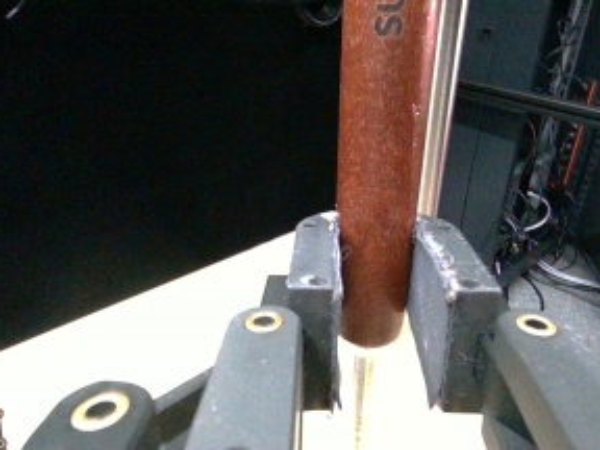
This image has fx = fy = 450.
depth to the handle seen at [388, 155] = 8.8cm.
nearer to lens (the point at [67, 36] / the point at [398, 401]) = The point at [398, 401].
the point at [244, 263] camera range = 62.3cm.
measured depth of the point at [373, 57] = 8.2cm.
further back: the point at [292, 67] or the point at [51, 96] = The point at [292, 67].
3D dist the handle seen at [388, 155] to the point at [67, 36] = 94.1cm.
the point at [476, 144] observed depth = 142.8cm.
